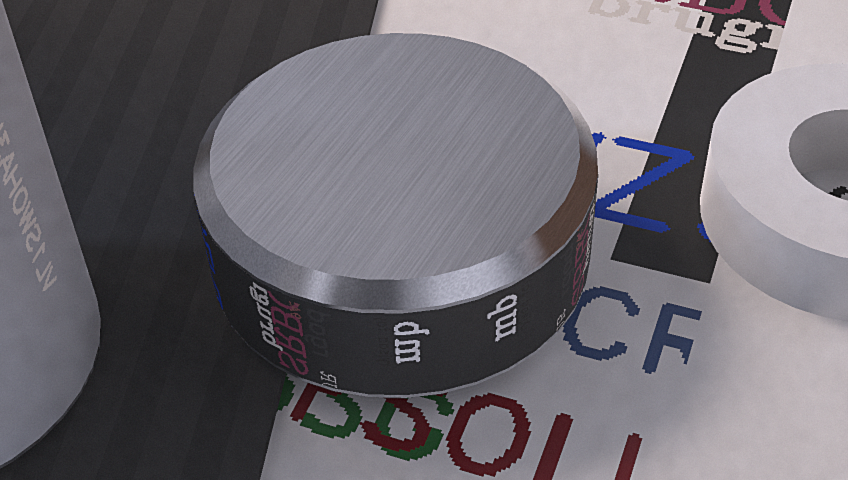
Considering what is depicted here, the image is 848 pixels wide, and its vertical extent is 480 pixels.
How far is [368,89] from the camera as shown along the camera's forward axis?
0.28 meters

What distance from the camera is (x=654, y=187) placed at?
307mm

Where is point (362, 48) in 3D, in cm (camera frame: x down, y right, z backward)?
(-4.3, -1.4, -28.7)

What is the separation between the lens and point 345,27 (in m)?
0.35

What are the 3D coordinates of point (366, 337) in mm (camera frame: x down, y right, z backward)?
(19, -11, -243)

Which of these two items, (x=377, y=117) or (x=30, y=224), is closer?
(x=30, y=224)

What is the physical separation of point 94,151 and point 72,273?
0.08 meters

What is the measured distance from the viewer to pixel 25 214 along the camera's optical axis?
22.6cm

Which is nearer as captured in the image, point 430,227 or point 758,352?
point 430,227

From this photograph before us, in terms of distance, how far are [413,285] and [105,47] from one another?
153 millimetres

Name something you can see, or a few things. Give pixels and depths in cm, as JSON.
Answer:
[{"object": "can", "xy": [397, 213], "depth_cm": 25.0}]

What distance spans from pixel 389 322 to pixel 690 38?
15.2cm

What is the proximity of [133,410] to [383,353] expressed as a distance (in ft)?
0.18

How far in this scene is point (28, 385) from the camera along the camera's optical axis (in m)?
0.24

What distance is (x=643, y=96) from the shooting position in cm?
33.1

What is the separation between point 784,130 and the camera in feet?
0.96

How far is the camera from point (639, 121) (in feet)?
1.06
